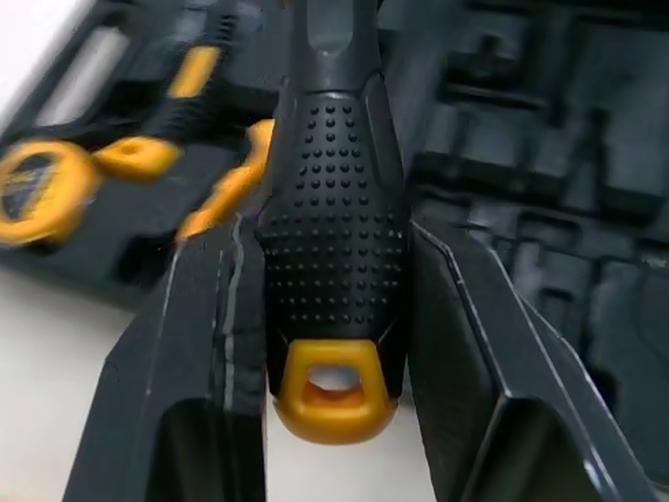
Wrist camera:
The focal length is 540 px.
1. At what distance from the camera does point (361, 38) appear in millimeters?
Roughly 92 mm.
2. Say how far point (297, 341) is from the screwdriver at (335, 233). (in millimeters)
Roughly 17 mm.
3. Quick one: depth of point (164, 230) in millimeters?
Roughly 203 mm.
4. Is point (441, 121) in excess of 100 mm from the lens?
Yes.
